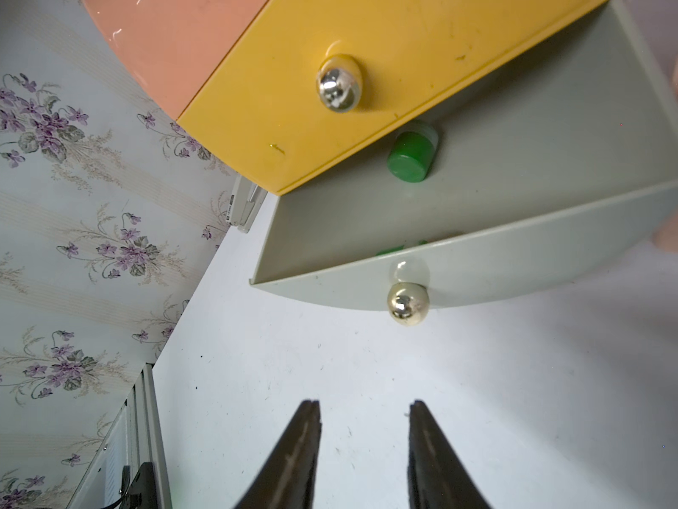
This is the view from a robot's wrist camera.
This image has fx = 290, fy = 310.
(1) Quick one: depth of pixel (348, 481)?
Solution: Maybe 8.0 in.
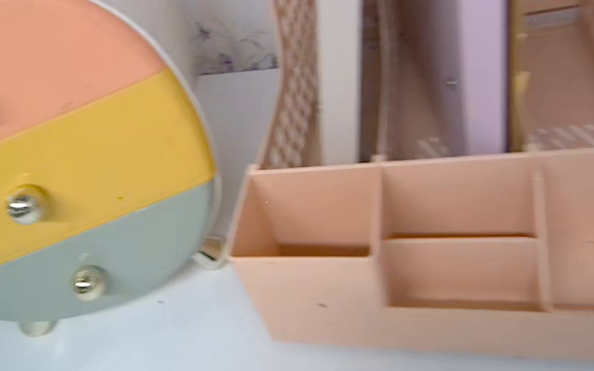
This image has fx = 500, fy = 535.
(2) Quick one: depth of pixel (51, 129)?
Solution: Maybe 10.3 in.
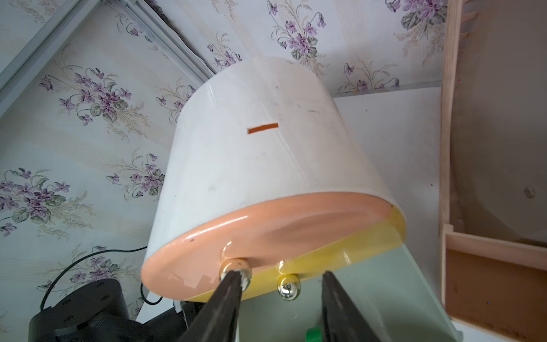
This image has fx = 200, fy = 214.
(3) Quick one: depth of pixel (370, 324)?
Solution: Maybe 9.0 in.
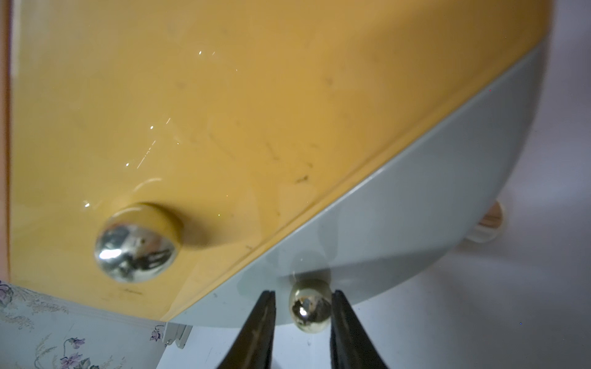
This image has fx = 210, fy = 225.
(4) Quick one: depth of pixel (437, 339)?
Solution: Maybe 4.2 in.
